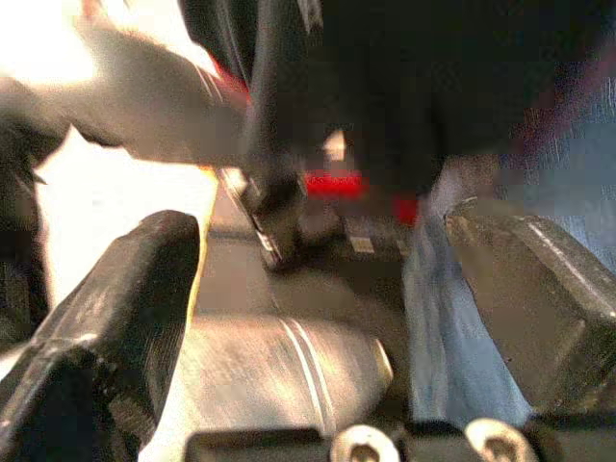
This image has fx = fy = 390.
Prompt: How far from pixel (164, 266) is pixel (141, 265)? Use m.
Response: 0.005

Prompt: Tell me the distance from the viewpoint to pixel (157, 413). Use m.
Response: 0.068

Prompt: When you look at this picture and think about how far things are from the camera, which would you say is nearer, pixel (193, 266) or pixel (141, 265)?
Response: pixel (141, 265)

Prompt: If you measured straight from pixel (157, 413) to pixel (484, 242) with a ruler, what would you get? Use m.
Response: 0.074

